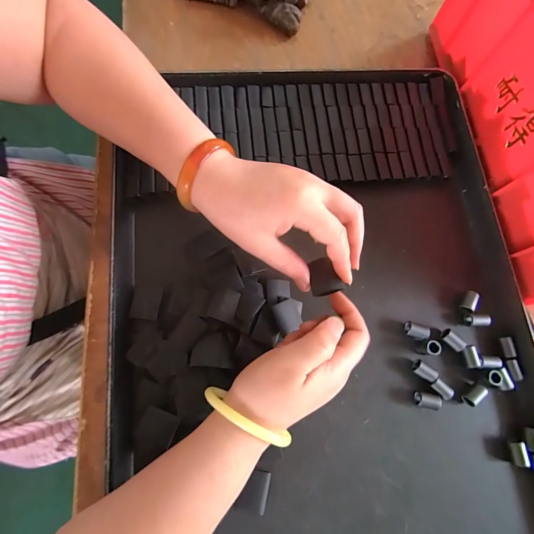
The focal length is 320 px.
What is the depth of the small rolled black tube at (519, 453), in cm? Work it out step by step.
Edge pixels: (517, 442), (524, 468)
Actual size ≈ 2.5 cm
Size in pixels = √((524 - 517)² + (468 - 442)²) = 27 px
Depth = focal length × actual size / size in pixels = 320 × 2.5 / 27 = 29.6 cm
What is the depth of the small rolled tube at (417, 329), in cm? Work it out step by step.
Edge pixels: (403, 327), (430, 336)
Actual size ≈ 2.8 cm
Size in pixels = √((430 - 403)² + (336 - 327)²) = 28 px
Depth = focal length × actual size / size in pixels = 320 × 2.8 / 28 = 32.0 cm
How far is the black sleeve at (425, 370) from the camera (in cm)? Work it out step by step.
Edge pixels: (413, 363), (437, 380)
Actual size ≈ 2.8 cm
Size in pixels = √((437 - 413)² + (380 - 363)²) = 29 px
Depth = focal length × actual size / size in pixels = 320 × 2.8 / 29 = 30.9 cm
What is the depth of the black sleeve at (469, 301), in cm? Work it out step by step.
Edge pixels: (475, 291), (466, 310)
Actual size ≈ 2.2 cm
Size in pixels = √((475 - 466)² + (310 - 291)²) = 21 px
Depth = focal length × actual size / size in pixels = 320 × 2.2 / 21 = 33.5 cm
